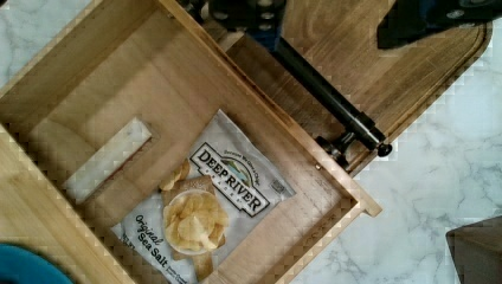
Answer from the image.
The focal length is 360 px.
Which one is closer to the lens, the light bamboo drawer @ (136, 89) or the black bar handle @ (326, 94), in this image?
the black bar handle
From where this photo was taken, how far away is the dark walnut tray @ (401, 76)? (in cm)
approx. 45.0 cm
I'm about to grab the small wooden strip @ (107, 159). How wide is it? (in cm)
approx. 3.1 cm
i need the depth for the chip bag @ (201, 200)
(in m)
approx. 0.405 m
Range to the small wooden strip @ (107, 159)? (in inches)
approx. 16.6 in
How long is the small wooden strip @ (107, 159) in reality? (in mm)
approx. 116 mm
